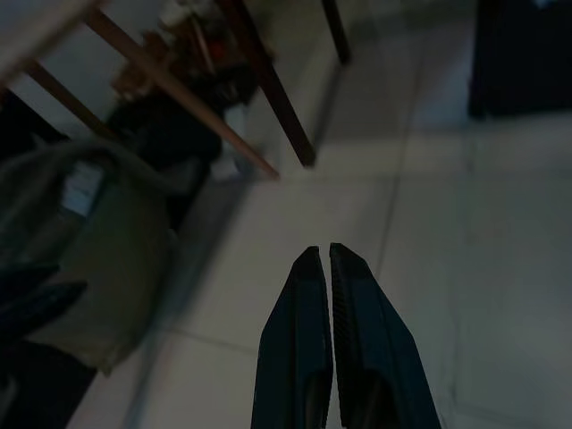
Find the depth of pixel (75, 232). about 83.6 centimetres
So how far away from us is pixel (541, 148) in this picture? about 84.7 centimetres
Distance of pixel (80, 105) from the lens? about 118.0 centimetres
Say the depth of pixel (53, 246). about 82.0 centimetres
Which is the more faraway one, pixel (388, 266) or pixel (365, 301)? pixel (388, 266)
